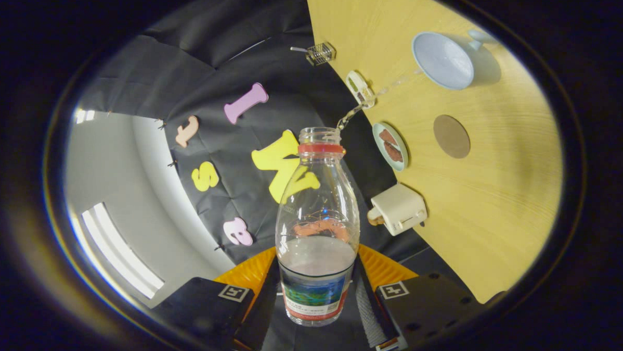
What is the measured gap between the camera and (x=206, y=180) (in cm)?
107.1

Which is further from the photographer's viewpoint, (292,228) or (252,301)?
(292,228)

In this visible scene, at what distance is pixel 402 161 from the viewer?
514mm

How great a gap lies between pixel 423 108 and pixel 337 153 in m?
0.308

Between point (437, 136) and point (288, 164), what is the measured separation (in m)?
0.718

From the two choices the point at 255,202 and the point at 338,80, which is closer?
the point at 338,80

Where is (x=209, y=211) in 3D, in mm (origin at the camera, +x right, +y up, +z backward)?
(-797, -318, -1138)

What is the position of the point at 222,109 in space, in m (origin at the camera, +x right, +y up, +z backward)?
(-0.563, 0.483, -0.896)

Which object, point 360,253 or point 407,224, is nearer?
point 360,253

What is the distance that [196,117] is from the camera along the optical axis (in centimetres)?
95.7

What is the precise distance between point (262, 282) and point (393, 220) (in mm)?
535

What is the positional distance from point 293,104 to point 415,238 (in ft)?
3.656

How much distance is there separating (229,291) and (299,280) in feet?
0.161

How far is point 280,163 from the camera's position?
2.933ft

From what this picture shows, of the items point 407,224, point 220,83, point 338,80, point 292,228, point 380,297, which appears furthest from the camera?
point 220,83

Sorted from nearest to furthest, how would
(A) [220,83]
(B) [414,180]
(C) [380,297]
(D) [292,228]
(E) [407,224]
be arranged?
(C) [380,297], (D) [292,228], (E) [407,224], (B) [414,180], (A) [220,83]

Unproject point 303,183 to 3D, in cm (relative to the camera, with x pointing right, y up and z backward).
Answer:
(-0.5, -0.5, -9.9)

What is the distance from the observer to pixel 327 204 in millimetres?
96

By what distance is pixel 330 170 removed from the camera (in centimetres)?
10.1

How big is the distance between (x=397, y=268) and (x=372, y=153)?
2.412ft

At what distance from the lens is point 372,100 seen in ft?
1.617

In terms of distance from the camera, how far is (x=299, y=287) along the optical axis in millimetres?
94

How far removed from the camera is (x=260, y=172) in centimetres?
94.3
